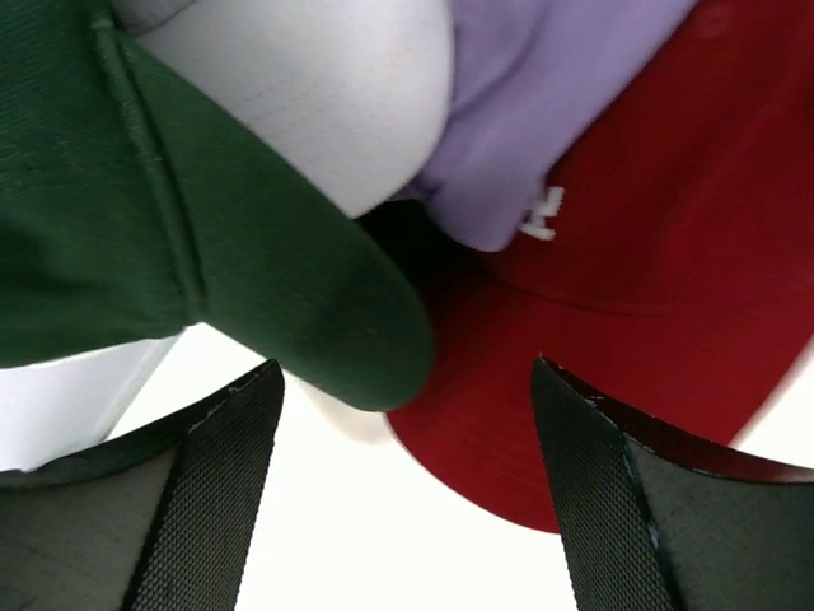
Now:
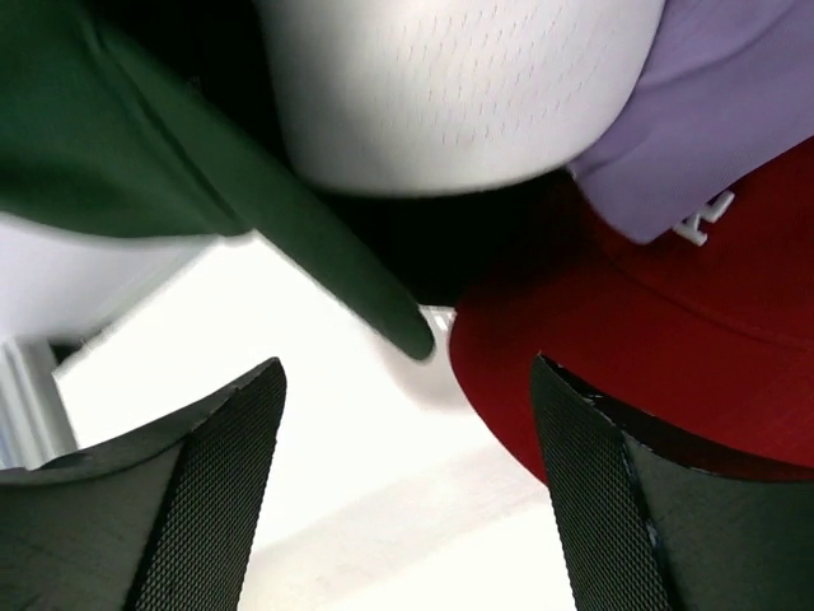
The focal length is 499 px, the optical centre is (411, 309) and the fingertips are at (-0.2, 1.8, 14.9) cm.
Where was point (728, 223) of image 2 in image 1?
[566, 215]
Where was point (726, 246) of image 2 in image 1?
[572, 235]
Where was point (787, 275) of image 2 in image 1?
[634, 250]
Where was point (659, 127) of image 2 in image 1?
[474, 144]
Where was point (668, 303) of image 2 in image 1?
[544, 301]
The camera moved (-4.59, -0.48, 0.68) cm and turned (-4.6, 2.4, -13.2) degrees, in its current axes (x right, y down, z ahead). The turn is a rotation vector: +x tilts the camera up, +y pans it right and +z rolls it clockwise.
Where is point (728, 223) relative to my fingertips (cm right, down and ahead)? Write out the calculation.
Match in image 1: (566, 215)
Lens distortion: small
Corrected for the turn = (566, 215) rotated by (4.6, -2.4, 13.2) degrees = (568, 211)
Disparity in x = 568 - 728 = -160 px
Pixels from centre = 568 - 411 = 157 px
Depth = (focal length * move right - pixels from centre * move ahead) / disparity = (499 * (-4.59) - 157 * 0.68) / (-160) = (-2290.41 - 106.76) / (-160) = -2397.17 / (-160) = 15.0 cm
Right of the camera: about 9.7 cm
Down from the camera: about -2.6 cm
From the fingertips = (right, down, depth) - fingertips = (9.7, -2.6, 15.0) - (-0.2, 1.8, 14.9) = (9.9, -4.4, 0.1) cm
Between the fingers? no
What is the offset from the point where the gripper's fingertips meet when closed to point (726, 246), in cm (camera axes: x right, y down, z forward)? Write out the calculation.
Match in image 1: (572, 235)
Lens distortion: small
Corrected for the turn = (572, 235) rotated by (4.6, -2.4, 13.2) degrees = (568, 232)
Disparity in x = 568 - 726 = -158 px
Pixels from centre = 568 - 411 = 157 px
Depth = (focal length * move right - pixels from centre * move ahead) / disparity = (499 * (-4.59) - 157 * 0.68) / (-158) = (-2290.41 - 106.76) / (-158) = -2397.17 / (-158) = 15.2 cm
Right of the camera = (x - centre x) * depth / focal length = (726 - 411) * 15.2 / 499 = 9.6 cm
Down from the camera = (y - centre y) * depth / focal length = (246 - 309) * 15.2 / 499 = -1.9 cm
From the fingertips = (right, down, depth) - fingertips = (9.6, -1.9, 15.2) - (-0.2, 1.8, 14.9) = (9.8, -3.7, 0.3) cm
Between the fingers? no
